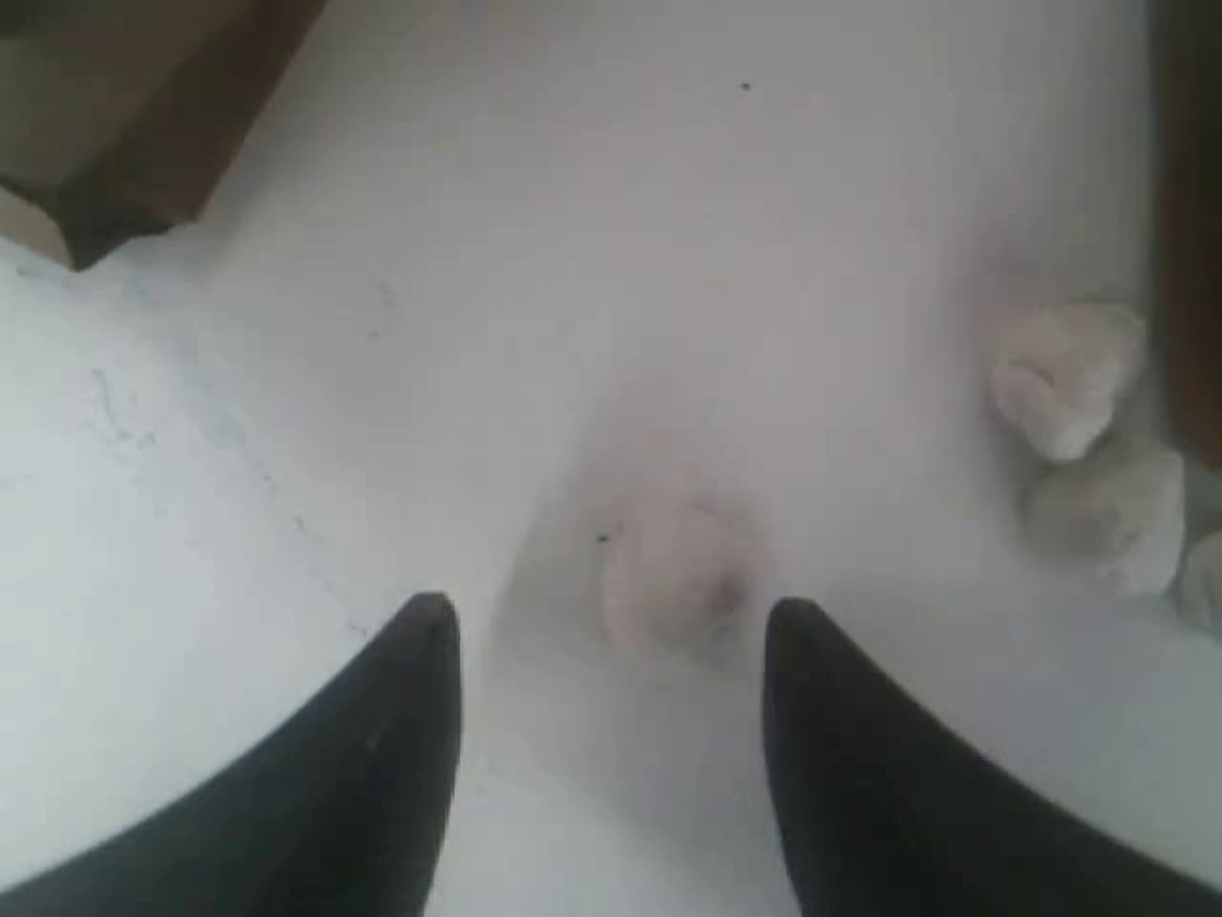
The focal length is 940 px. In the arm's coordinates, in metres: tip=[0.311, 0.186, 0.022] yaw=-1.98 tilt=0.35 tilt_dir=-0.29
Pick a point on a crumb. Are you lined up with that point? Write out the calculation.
Crumb: pixel (673, 568)
Going straight down, the gripper lands at: (606, 641)
Gap right in the image: about 0.010 m
Gap up in the image: about 0.011 m
Image right, in the arm's axes = (cos(yaw), sin(yaw)) = (cos(-1.98), sin(-1.98)) = (-0.398, -0.917)
Image up, in the arm's axes = (-sin(yaw), cos(yaw)) = (0.917, -0.398)
Move = gap right * image right + gap up * image up = 0.010 * (-0.398, -0.917) + 0.011 * (0.917, -0.398) = (0.006, -0.014) m
Goal = tip + move = (0.311, 0.186) + (0.006, -0.014) = (0.317, 0.172) m
Distance to move = sqrt(0.006^2 + (-0.014)^2) = 0.015 m
Lined up (within 0.02 m)? 0.015 < 0.02, so yes
